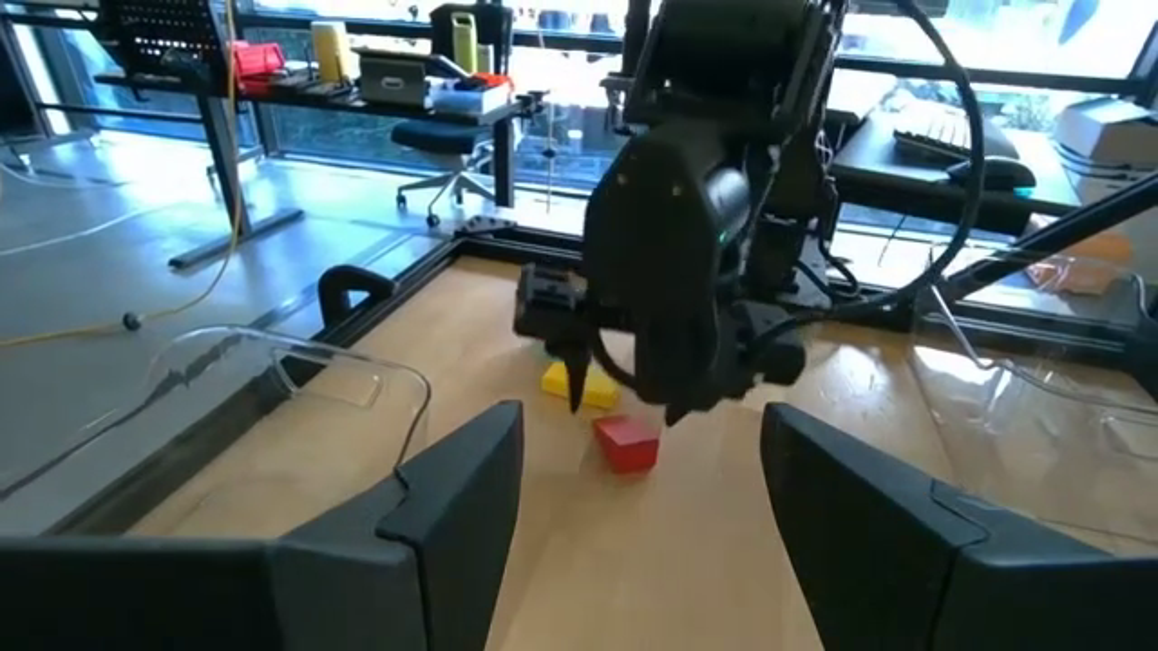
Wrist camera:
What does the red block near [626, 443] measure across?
4.2 cm
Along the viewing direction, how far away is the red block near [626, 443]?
41.6 cm
